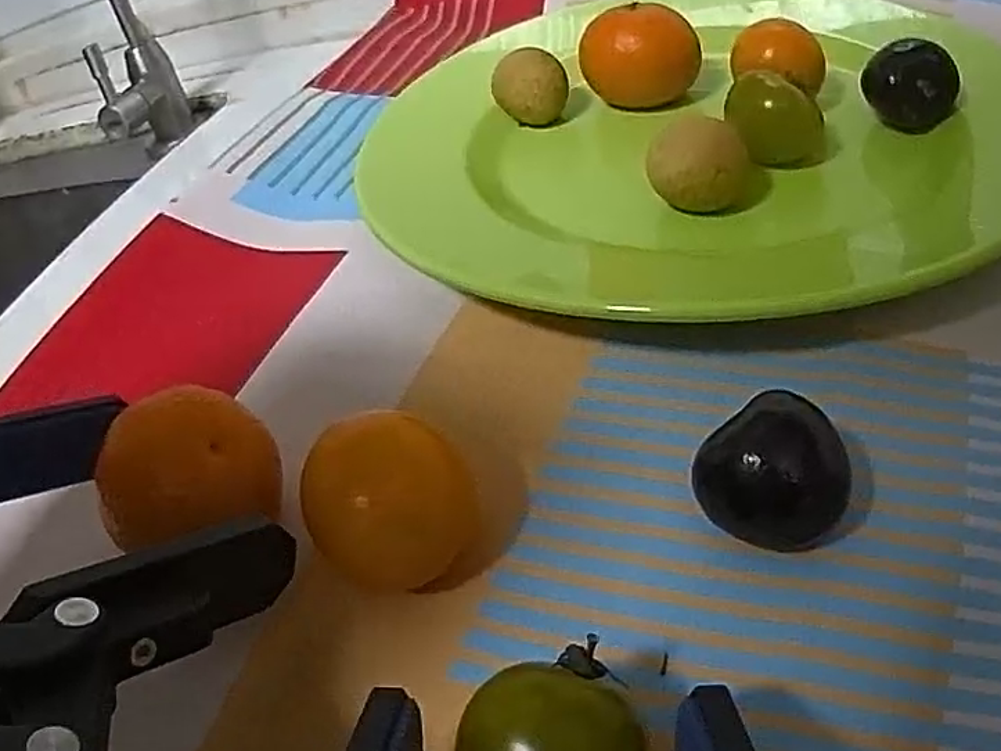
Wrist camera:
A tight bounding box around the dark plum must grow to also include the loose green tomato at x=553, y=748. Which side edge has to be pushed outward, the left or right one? left
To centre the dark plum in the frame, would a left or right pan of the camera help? right
